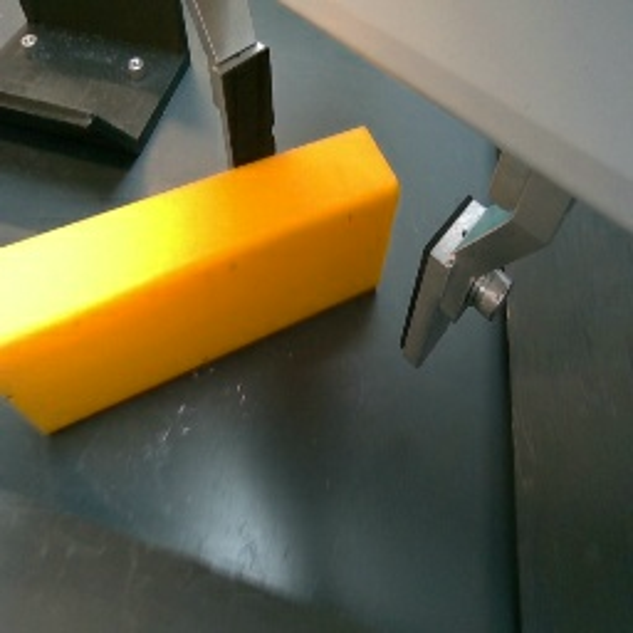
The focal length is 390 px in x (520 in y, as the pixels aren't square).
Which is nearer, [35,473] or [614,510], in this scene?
[614,510]

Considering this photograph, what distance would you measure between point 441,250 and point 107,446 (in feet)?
0.446

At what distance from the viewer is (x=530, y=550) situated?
129 millimetres

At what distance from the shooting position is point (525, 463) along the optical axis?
14.2cm

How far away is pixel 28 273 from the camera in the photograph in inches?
4.94

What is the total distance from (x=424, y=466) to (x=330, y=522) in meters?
0.041

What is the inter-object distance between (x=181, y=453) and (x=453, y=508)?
0.349ft

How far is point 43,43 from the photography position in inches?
10.19

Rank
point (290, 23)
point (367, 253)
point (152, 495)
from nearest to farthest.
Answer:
point (152, 495)
point (367, 253)
point (290, 23)

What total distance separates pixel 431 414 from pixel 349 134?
0.308 feet

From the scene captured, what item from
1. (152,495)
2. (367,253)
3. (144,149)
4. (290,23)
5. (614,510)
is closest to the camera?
(614,510)

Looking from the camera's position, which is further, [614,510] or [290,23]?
[290,23]

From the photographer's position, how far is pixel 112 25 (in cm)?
25.5

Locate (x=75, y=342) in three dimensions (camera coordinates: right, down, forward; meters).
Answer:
(-0.077, 0.006, 0.126)

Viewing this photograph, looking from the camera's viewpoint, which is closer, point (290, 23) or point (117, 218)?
point (117, 218)

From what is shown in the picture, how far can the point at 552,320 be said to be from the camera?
15.6 centimetres

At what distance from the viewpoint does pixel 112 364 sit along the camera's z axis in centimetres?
14.1

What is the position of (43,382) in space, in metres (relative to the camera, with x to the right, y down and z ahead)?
(-0.091, 0.017, 0.131)

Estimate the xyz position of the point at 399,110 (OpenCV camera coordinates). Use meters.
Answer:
(0.059, -0.101, 0.250)

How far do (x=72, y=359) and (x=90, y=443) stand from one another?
0.035m

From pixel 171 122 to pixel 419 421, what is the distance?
0.644ft

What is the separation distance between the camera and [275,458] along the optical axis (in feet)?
0.499

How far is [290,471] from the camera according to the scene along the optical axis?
0.493ft
